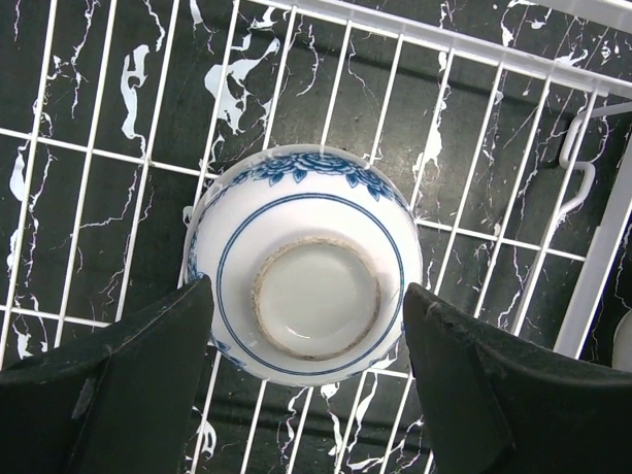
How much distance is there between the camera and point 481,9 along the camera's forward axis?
23.7 cm

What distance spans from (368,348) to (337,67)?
16.0 cm

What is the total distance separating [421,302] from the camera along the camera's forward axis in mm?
122

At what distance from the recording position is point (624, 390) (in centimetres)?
4.3

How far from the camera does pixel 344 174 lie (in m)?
0.164

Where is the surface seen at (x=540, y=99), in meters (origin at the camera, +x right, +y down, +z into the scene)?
(0.125, -0.076, 0.223)

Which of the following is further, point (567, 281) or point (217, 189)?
point (567, 281)

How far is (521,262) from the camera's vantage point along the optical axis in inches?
10.36

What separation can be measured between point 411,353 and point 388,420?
0.164 m

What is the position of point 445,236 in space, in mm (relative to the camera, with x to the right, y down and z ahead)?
(82, 0, 256)

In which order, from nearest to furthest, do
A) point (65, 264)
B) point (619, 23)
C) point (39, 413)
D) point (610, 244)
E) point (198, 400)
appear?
point (39, 413)
point (619, 23)
point (610, 244)
point (65, 264)
point (198, 400)

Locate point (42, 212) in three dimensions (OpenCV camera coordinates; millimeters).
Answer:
(-159, -14, 231)

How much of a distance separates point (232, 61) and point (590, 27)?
216mm

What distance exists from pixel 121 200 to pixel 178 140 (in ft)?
0.160

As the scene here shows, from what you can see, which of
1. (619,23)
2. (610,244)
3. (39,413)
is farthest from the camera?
(610,244)

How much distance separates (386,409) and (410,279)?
14.3 centimetres

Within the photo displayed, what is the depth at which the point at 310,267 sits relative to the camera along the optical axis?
0.145 m

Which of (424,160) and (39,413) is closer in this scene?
(39,413)

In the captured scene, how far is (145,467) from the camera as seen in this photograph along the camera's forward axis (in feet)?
0.292

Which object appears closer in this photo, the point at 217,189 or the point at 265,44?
the point at 217,189

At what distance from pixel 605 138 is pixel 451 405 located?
0.244 m

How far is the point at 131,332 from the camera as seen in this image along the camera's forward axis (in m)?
0.092

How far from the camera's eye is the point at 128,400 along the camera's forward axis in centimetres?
8.0
